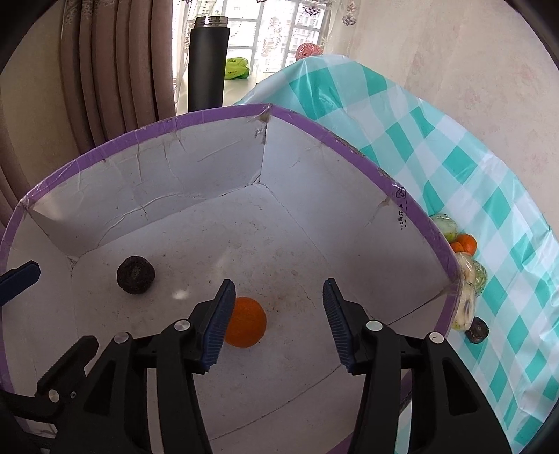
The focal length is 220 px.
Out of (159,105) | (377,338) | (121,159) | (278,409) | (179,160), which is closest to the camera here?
(377,338)

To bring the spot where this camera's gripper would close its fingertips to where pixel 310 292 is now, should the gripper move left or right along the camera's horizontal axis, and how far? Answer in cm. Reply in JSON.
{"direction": "right", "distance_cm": 2.8}

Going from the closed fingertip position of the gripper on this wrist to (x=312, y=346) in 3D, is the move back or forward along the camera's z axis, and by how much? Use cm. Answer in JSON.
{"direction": "forward", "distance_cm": 4.7}

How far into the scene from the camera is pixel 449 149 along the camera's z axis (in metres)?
0.30

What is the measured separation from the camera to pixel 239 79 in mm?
684

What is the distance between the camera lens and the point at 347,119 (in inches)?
9.11

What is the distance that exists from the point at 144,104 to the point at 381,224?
2.250ft

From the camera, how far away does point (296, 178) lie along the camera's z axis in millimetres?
238

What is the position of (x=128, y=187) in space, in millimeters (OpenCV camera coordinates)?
(-164, -47, 185)

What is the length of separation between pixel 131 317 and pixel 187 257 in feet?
0.30

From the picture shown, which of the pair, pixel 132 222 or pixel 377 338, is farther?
pixel 132 222

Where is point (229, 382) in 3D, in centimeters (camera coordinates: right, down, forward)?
(-4.5, 12.9, 14.6)

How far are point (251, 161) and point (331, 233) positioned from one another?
132 mm

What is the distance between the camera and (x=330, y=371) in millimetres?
163

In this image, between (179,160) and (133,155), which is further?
(179,160)

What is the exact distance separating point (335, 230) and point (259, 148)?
0.13 meters

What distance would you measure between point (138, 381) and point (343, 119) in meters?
0.29

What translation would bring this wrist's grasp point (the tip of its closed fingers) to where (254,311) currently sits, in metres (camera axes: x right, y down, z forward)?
(-0.021, 0.025, 0.027)

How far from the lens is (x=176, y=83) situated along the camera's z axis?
1.848 feet

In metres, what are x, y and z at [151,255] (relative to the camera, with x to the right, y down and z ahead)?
(-0.145, 0.027, 0.208)

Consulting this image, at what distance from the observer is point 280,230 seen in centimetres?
25.1

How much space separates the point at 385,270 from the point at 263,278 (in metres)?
0.12

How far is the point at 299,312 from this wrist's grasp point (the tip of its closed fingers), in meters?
0.08

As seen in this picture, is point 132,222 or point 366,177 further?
point 132,222

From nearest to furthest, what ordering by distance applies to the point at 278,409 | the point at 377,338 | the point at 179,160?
the point at 377,338
the point at 278,409
the point at 179,160

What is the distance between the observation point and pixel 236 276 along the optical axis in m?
0.21

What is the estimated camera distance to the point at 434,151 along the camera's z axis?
1.028 ft
